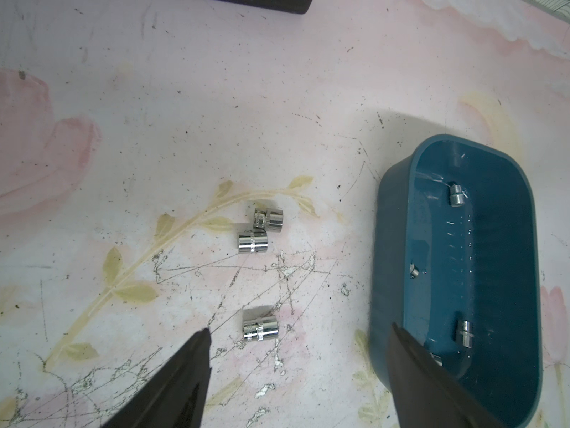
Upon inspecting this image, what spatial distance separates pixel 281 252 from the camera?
0.763ft

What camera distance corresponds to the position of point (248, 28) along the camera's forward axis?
24.5 centimetres

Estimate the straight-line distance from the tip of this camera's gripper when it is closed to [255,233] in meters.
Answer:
0.127

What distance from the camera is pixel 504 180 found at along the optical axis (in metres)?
0.251

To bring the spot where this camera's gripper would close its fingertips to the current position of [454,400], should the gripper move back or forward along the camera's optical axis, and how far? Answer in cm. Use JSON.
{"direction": "back", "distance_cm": 3.7}

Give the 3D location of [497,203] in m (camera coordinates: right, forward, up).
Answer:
(0.249, 0.264, 0.011)

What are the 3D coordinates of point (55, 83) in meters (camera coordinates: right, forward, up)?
(-0.181, 0.200, 0.097)

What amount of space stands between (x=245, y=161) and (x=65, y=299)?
0.552 ft

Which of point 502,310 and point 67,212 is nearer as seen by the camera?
point 67,212

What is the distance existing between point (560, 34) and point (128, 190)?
726 millimetres

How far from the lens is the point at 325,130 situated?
0.843ft

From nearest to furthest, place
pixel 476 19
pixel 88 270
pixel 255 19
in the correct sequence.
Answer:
pixel 88 270 → pixel 255 19 → pixel 476 19

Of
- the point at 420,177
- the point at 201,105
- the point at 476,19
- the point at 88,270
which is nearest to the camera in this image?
the point at 88,270

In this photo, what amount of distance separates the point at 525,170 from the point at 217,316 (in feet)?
1.521

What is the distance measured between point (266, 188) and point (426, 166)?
189 mm

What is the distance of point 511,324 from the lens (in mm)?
241

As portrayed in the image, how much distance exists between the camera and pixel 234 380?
21.2 centimetres

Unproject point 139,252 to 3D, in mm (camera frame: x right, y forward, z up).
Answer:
(-117, 203, -29)

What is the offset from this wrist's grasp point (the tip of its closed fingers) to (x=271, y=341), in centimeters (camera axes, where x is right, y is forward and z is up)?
(-1.7, 12.7, -6.0)

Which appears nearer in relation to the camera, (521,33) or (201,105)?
(201,105)

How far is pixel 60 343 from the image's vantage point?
0.186m

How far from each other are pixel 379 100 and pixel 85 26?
0.954 ft

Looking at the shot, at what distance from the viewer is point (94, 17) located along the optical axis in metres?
0.211

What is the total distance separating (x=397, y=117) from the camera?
28.5 cm

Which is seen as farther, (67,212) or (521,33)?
(521,33)

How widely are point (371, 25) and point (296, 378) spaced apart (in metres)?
0.380

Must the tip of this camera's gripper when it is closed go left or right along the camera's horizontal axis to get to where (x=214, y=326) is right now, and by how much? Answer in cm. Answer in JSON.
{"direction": "left", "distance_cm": 6.6}
